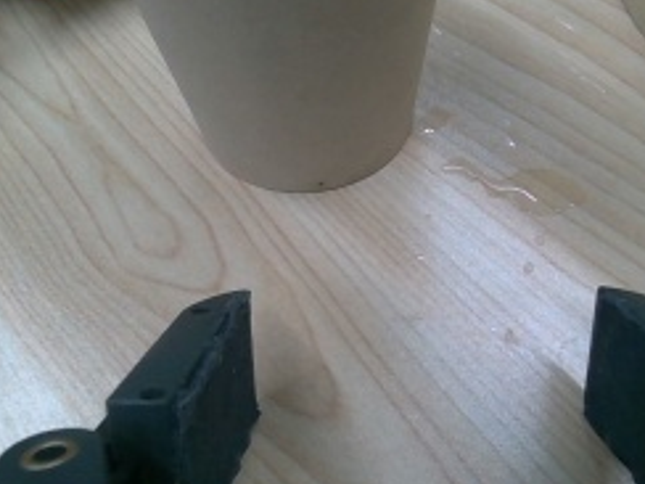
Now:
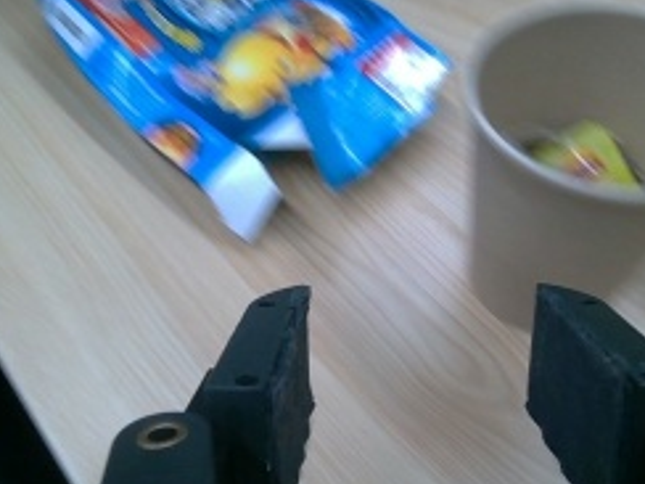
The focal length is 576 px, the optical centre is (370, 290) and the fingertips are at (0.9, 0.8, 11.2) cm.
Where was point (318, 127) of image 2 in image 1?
out of view
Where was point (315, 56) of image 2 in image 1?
out of view
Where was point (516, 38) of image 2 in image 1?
out of view
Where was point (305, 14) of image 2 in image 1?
out of view
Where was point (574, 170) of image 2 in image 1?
out of view
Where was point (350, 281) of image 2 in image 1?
[26, 123]
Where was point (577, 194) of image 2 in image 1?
out of view
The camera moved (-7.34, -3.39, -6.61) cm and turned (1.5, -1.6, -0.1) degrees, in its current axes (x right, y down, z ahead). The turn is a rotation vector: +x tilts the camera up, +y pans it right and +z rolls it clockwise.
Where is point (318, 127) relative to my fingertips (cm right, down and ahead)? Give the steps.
In image 1: out of view, so can't triangulate
Estimated depth ≈ 22.0 cm
Right of the camera = (x − centre x) × depth ÷ focal length = (318 − 370) × 22.0 ÷ 576 = -2.0 cm
Down from the camera = (y − centre y) × depth ÷ focal length = (127 − 290) × 22.0 ÷ 576 = -6.2 cm
Offset = (right, down, depth) − fingertips = (-2.0, -6.2, 22.0) − (0.9, 0.8, 11.2) = (-2.9, -7.0, 10.8) cm
Is that point where the fingertips would close? no
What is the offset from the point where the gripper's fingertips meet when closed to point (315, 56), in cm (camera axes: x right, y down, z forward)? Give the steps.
In image 1: out of view, so can't triangulate
Estimated depth ≈ 23.6 cm
Right of the camera = (x − centre x) × depth ÷ focal length = (315 − 370) × 23.6 ÷ 576 = -2.3 cm
Down from the camera = (y − centre y) × depth ÷ focal length = (56 − 290) × 23.6 ÷ 576 = -9.6 cm
Offset = (right, down, depth) − fingertips = (-2.3, -9.6, 23.6) − (0.9, 0.8, 11.2) = (-3.2, -10.4, 12.4) cm
Is that point where the fingertips would close? no
